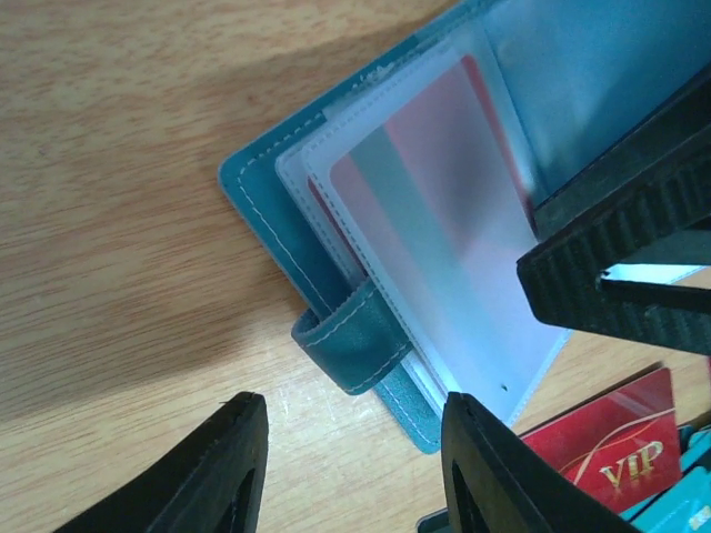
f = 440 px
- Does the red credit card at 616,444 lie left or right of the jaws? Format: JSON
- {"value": "right"}
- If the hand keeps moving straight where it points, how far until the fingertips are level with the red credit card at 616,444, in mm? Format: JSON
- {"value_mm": 48}
